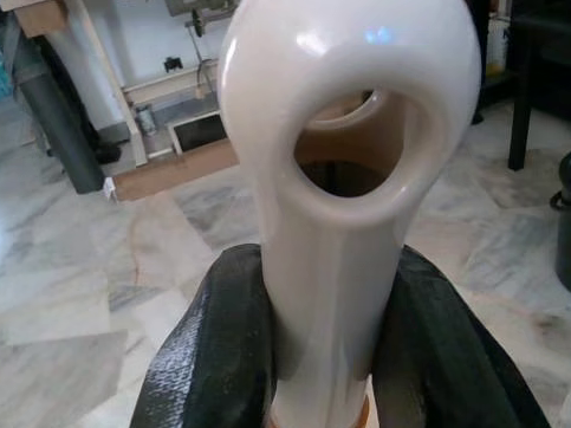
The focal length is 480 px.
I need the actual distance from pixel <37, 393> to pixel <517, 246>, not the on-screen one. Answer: 1238 millimetres
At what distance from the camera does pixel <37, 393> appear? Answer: 1121 millimetres
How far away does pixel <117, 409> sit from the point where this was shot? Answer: 1041 millimetres
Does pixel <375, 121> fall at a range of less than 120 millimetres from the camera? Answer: yes
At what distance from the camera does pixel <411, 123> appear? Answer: 62 millimetres
